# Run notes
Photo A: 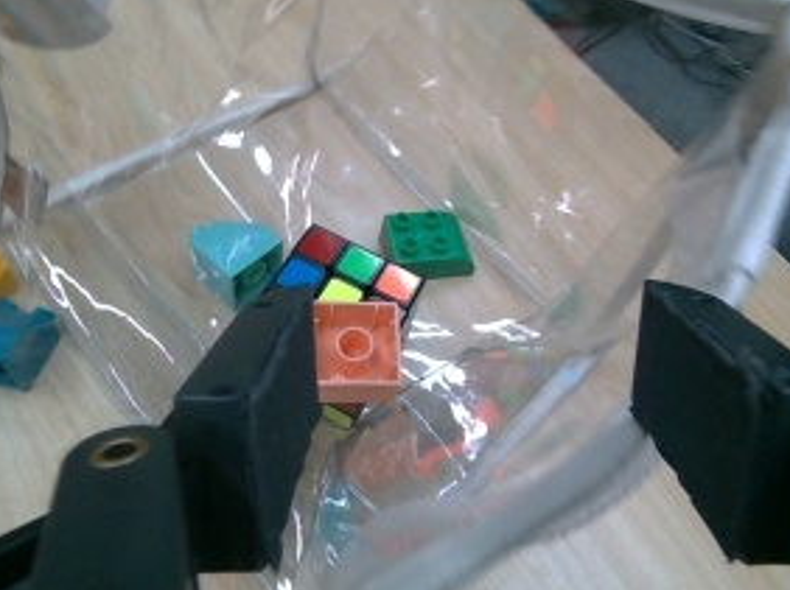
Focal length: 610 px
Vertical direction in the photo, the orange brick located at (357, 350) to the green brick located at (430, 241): up.
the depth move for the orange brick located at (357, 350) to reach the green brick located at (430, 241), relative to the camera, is farther
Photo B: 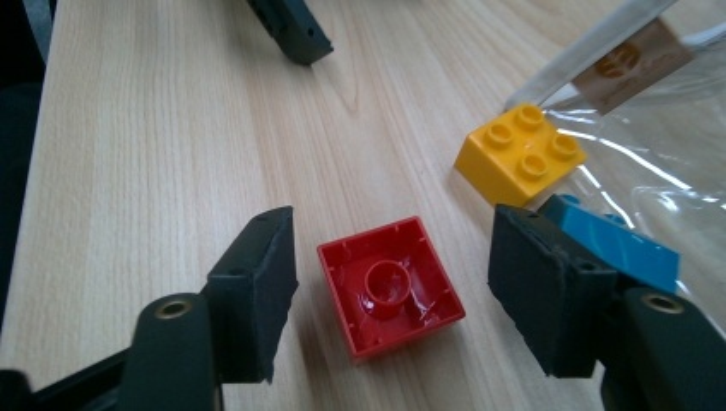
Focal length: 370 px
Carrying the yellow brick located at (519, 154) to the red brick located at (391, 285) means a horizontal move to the left in the frame.
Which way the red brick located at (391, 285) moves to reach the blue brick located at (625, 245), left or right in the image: right.
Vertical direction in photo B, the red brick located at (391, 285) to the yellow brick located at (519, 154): up.
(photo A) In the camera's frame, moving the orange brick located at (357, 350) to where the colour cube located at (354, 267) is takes 5mm left, 31mm up and 36mm forward.
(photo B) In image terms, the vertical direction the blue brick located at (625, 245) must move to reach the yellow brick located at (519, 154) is up.
